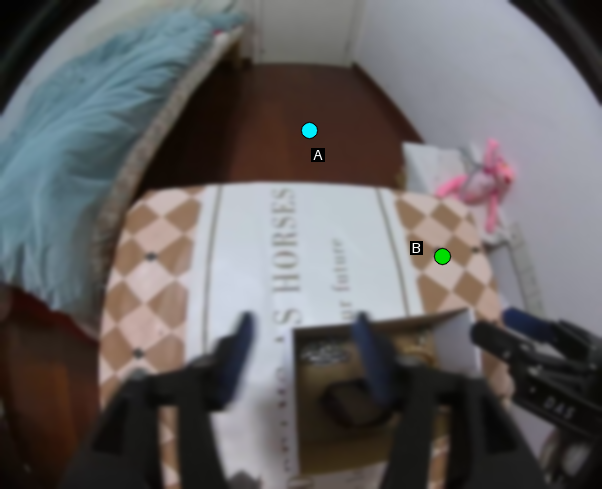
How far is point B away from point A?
Approximately 102.7 centimeters
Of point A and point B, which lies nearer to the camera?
Point B
